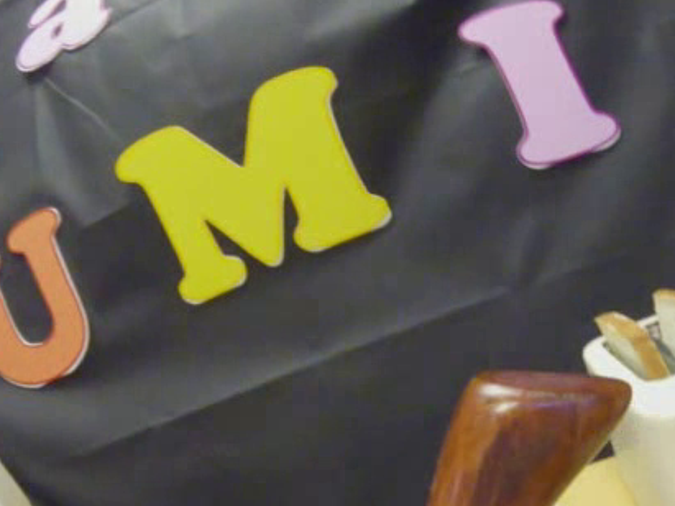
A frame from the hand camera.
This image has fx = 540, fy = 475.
Camera-to-spoon handle at (496, 505) range? Answer in inches. Answer: Around 3.1 inches
What's the depth of the surface at (360, 334) in this frame? Answer in inches. Answer: Around 29.4 inches
Please determine how far apart the spoon handle at (496, 505) and the surface at (215, 22) are. Answer in inches. Answer: Around 34.6 inches
Give me the range from the camera to the surface at (12, 291). Answer in inches. Answer: Around 32.9 inches
